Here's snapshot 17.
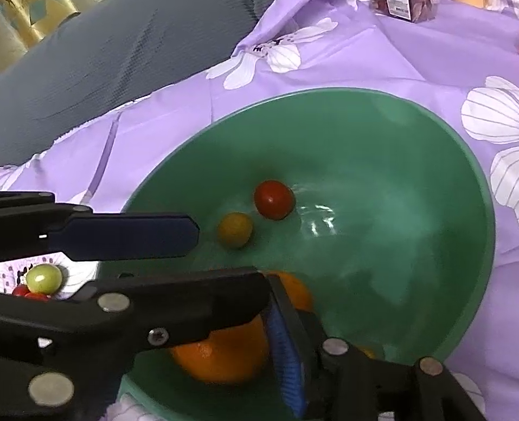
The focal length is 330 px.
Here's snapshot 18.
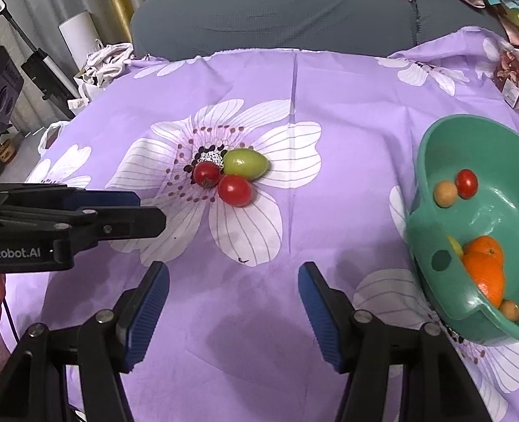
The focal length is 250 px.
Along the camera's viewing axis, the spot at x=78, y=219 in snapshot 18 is 95 millimetres out.
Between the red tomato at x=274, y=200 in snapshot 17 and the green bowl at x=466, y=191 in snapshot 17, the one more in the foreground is the green bowl.
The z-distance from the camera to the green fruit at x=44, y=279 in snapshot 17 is 265 millimetres.
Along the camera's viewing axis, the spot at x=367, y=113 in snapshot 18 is 285 millimetres out.
